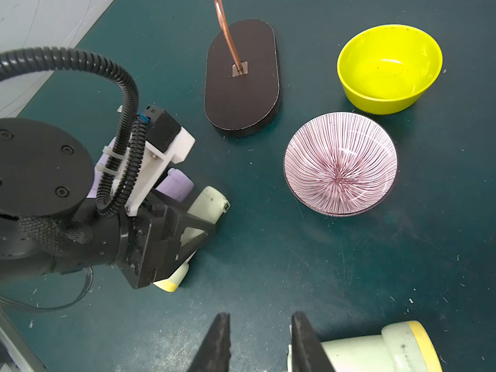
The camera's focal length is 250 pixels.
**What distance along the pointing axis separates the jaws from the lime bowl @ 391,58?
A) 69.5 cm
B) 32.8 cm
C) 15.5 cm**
B

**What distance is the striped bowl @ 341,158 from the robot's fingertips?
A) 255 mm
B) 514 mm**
A

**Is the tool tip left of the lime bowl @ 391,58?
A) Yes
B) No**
A

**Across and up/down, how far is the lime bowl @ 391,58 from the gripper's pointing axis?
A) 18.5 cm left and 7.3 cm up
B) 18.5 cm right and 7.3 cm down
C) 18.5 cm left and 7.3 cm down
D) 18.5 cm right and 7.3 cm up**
D

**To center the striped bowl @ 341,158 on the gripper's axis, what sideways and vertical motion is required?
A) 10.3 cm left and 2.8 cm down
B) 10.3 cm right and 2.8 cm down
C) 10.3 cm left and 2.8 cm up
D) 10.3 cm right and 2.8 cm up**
B

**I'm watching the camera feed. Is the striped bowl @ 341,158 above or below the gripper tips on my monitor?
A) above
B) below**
A

